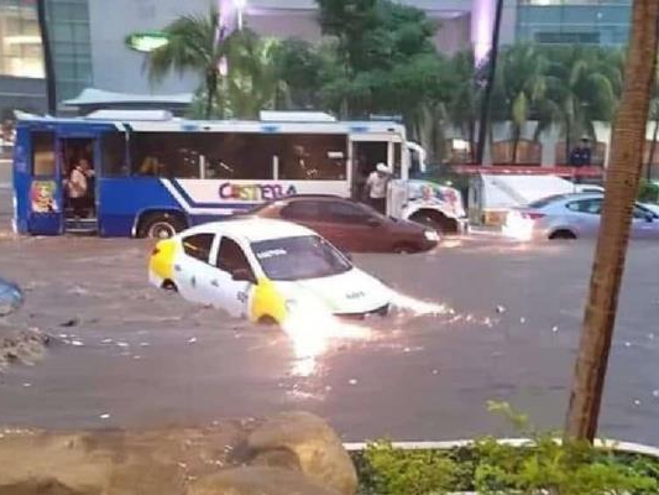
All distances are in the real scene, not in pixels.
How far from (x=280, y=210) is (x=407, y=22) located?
17897 millimetres

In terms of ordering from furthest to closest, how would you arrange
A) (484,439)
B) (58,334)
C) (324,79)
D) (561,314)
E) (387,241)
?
(324,79) > (387,241) > (561,314) > (58,334) > (484,439)

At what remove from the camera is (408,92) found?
32.7 m

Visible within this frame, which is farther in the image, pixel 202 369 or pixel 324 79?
pixel 324 79

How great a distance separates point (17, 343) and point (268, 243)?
3189 mm

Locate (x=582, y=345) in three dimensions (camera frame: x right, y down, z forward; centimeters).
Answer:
(114, 44, 411)

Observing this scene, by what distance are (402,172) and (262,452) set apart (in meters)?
16.9

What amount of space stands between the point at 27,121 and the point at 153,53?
10.8 m

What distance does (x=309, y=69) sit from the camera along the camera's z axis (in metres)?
35.2

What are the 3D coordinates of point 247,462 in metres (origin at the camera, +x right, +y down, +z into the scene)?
(-0.39, 1.01, 4.25)

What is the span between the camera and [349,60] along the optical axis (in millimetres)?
33063

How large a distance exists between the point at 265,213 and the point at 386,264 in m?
2.79

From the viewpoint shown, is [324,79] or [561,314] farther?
[324,79]

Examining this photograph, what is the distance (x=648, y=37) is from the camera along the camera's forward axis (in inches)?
153

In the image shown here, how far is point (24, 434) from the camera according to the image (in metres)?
4.86

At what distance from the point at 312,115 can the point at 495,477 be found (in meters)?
17.9

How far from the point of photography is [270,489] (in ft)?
11.6

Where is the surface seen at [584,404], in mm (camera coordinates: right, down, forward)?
(1154, 709, 4130)

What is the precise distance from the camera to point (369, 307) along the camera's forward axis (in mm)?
10469

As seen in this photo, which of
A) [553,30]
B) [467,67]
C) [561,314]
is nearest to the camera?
[561,314]

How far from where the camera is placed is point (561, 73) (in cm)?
4555

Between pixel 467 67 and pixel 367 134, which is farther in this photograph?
pixel 467 67

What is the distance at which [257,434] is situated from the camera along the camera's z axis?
455cm
